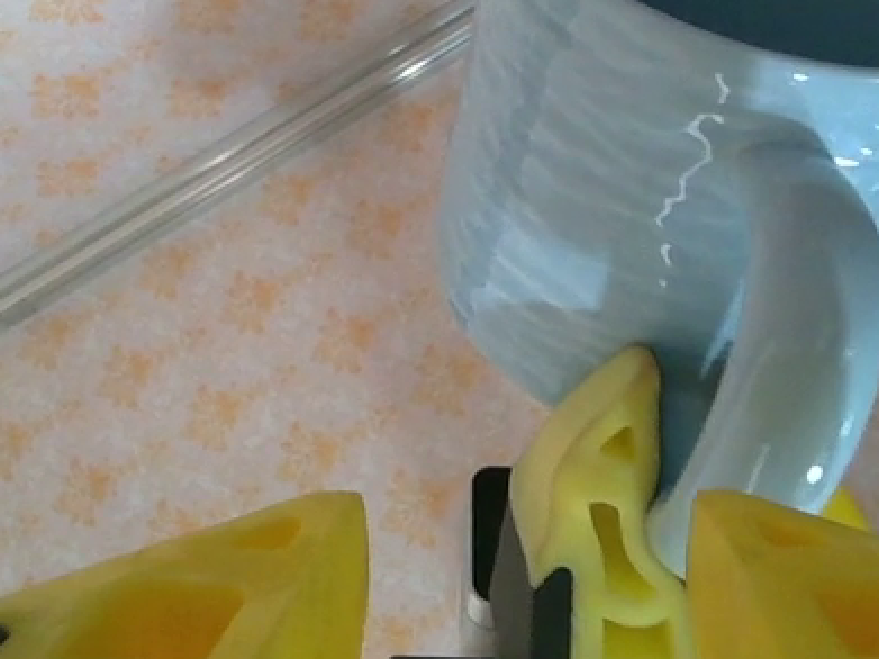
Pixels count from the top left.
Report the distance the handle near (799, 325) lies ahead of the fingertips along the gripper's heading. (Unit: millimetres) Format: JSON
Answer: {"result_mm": 17}
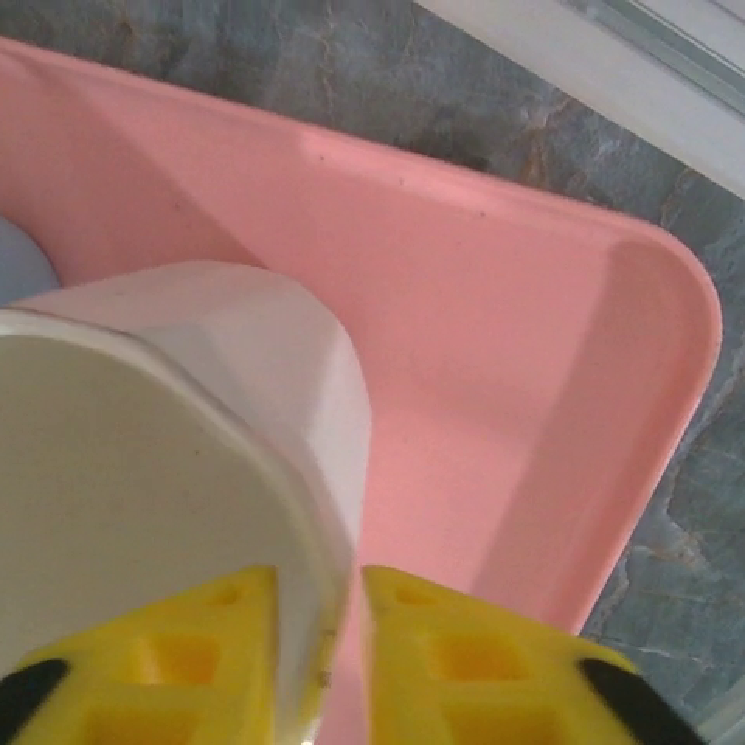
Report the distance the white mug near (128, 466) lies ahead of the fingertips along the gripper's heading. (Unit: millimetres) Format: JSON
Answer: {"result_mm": 38}
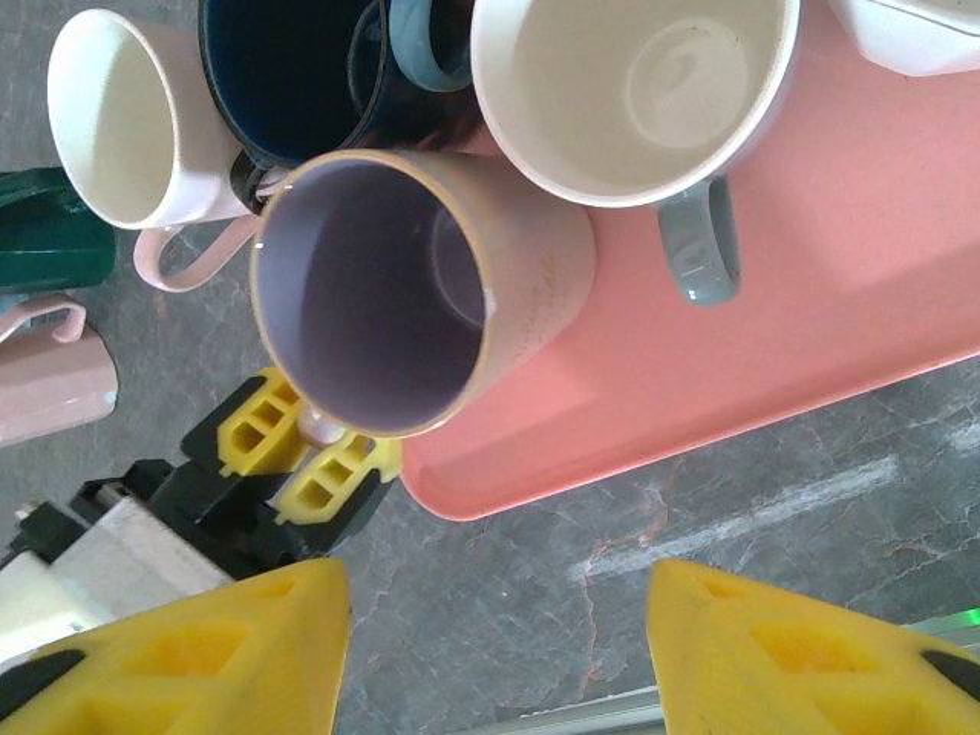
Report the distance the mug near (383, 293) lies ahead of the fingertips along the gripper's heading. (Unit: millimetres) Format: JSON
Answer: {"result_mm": 161}
